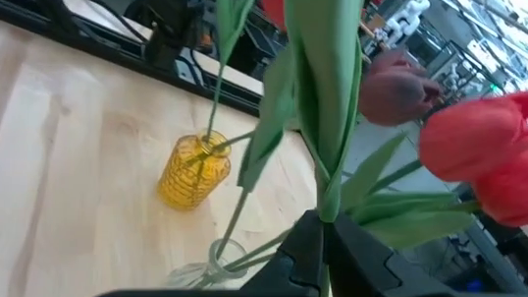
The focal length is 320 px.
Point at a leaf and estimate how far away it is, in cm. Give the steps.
Position in the image: (404, 231)
Edges: (415, 211), (423, 242)
Span in the image = sqrt((423 - 415)^2 + (242 - 211)^2) = 32 px
Actual span: about 1.5 cm
Depth = focal length * actual span / span in the image = 320 * 1.5 / 32 = 15.0 cm
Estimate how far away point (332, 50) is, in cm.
8.0
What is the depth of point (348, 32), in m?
0.079
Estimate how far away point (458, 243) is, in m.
2.754
